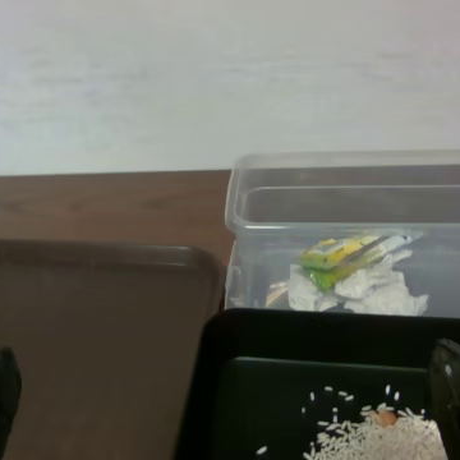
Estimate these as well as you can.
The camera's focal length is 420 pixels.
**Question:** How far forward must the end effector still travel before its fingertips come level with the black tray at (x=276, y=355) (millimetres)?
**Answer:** Approximately 168 millimetres

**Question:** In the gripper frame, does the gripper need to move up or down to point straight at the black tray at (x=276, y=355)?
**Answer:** Down

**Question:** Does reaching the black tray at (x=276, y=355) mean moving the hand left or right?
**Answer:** Right

